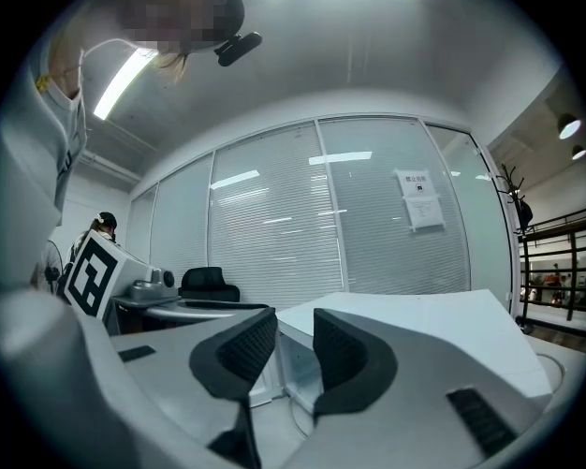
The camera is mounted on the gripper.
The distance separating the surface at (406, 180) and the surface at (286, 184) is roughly 90.6 cm.
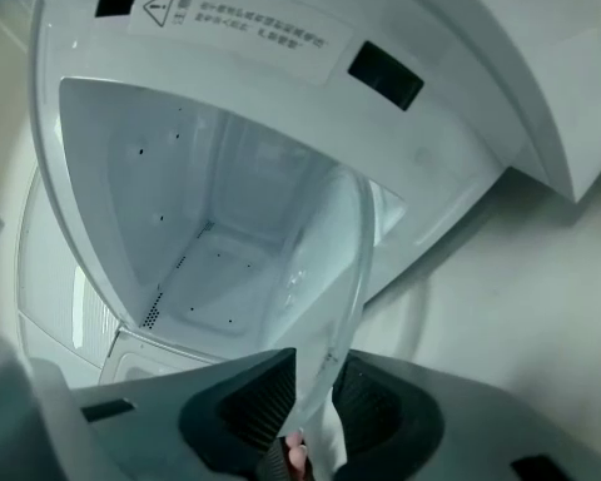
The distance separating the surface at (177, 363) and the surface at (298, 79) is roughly 31.5 cm.
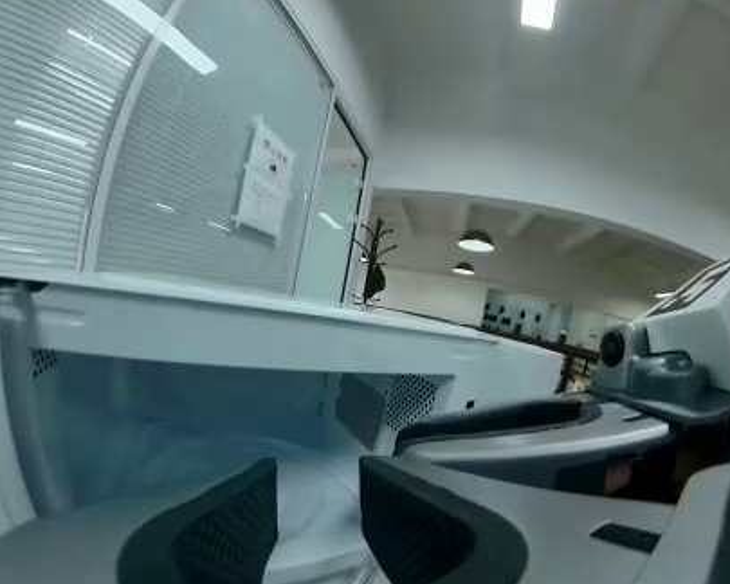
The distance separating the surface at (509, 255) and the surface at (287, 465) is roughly 466.8 cm.
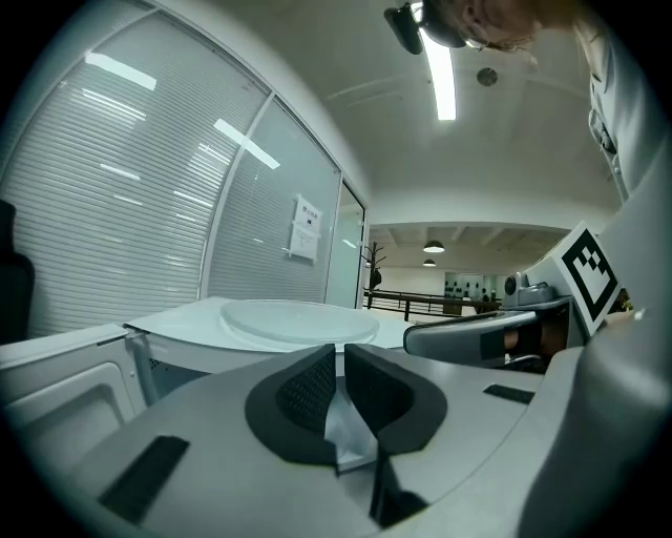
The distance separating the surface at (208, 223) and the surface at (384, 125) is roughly 257.5 cm.
